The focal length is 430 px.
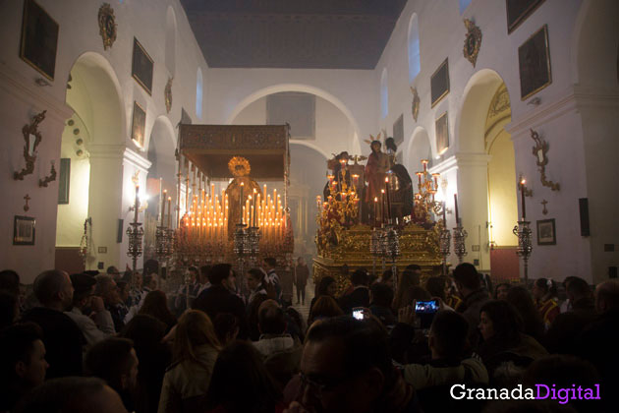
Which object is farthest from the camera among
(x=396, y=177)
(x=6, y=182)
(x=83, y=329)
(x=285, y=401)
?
(x=396, y=177)

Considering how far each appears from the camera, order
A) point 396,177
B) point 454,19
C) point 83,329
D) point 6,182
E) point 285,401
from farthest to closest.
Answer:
point 454,19
point 396,177
point 6,182
point 83,329
point 285,401

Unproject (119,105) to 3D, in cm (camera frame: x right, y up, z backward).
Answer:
(-528, 280, -1203)

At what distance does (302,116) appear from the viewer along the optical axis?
27.8 metres

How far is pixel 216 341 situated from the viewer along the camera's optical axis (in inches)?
105

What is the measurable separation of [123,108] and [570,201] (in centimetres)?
1119

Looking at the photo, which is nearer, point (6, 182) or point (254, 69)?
point (6, 182)

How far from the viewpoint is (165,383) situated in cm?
244

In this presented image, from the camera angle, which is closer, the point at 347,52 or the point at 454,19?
the point at 454,19

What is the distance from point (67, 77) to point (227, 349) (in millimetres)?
9174

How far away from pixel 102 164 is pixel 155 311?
9.78m

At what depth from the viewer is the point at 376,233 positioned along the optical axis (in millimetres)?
7262

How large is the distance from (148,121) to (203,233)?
21.7ft

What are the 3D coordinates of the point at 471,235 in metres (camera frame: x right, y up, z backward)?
(4.93, -0.88, -13.21)

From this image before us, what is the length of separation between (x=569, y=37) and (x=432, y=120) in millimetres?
7749

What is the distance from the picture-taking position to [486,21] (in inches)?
453

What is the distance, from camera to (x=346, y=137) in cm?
2791

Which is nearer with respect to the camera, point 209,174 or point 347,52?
point 209,174

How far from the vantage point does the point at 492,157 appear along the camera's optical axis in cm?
1500

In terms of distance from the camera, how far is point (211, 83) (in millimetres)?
23828

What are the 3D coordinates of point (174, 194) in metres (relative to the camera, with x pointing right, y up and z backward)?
(-5.71, 0.52, -18.28)

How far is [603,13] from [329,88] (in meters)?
17.2

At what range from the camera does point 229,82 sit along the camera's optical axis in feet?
78.3
